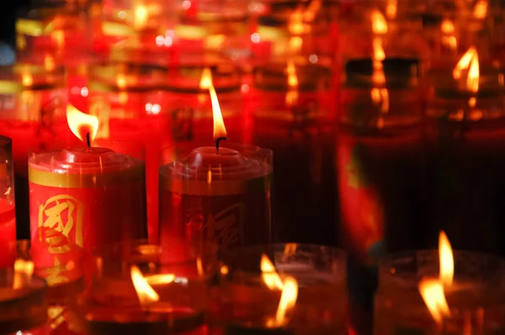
**Estimate the camera's range to the gold band on candle seen at (84, 178). Measure in m.**
0.728 metres

**What is the longest dimension of the gold band on candle seen at (84, 178), in m?**
0.064 metres

**Quick check: width of the short red candle seen at (87, 195), in m?**
0.067 metres

**Compute the depth of the short red candle seen at (87, 195) in camera coordinates. Measure in m.**
0.726 metres

